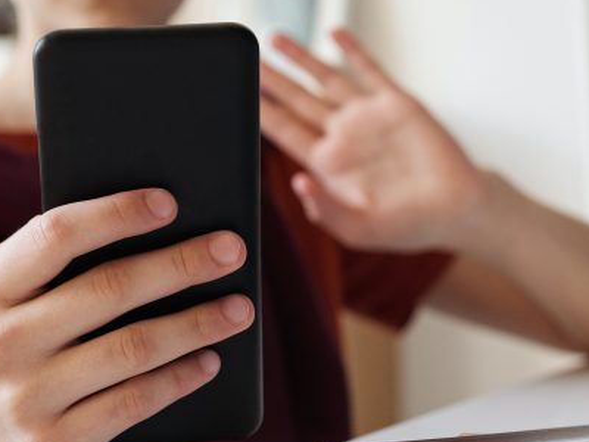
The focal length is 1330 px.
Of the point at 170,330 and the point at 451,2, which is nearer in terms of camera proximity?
the point at 170,330

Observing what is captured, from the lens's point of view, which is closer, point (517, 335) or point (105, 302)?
point (105, 302)

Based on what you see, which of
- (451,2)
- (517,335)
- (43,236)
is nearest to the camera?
(43,236)

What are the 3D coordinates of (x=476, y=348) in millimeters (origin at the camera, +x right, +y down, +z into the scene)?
(310, 216, 2286)

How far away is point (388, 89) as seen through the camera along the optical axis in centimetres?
96

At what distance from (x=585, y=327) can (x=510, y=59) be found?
1219 mm

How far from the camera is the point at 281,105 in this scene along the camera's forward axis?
101cm

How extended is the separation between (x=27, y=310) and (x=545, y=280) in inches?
24.7

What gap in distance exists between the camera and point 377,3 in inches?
92.3

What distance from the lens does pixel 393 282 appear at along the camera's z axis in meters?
1.25

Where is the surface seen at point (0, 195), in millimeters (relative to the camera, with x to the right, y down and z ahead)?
(-194, -17, 873)

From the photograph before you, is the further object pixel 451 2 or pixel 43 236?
pixel 451 2

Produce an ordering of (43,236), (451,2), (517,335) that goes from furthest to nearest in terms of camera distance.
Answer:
(451,2), (517,335), (43,236)

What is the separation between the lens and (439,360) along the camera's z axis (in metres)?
2.30

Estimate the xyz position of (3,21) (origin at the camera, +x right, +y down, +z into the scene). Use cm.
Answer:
(-51, -35, 232)

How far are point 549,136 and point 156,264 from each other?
5.88 feet

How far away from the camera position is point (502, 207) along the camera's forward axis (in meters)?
1.00

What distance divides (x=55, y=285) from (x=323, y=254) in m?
0.69

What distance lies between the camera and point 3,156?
89cm

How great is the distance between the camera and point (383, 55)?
234 cm

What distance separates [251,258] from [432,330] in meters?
1.79

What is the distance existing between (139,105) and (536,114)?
5.89ft

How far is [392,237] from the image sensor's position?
0.98 meters
